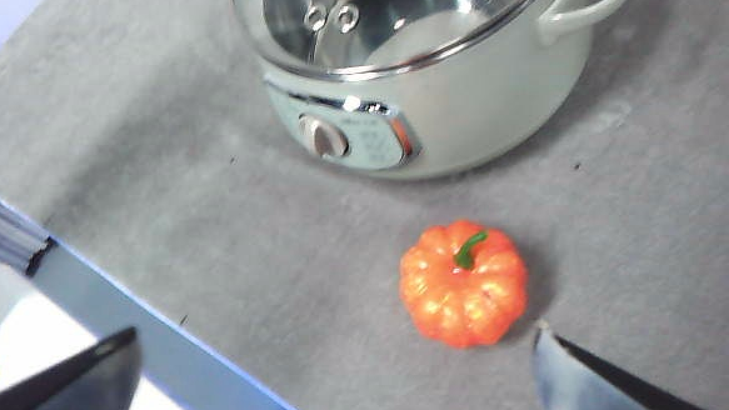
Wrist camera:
Which is closer to the end-of-arm tool, the lid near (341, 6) or the knob?
The knob.
How far in front of the end effector tip, along its axis, is the pot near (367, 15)? A rough figure will do. Write numbers in words.
Four hundred twenty-one millimetres.
Please report the up or down distance, in the wrist camera image, between the gripper's pointing line and the pot. A rough figure will do. Write numbers in words.
Seventy-one millimetres up.
I need to line up with the pot. How far sideways? A rough figure will do. Write numbers in words.
Twenty-six millimetres to the right.
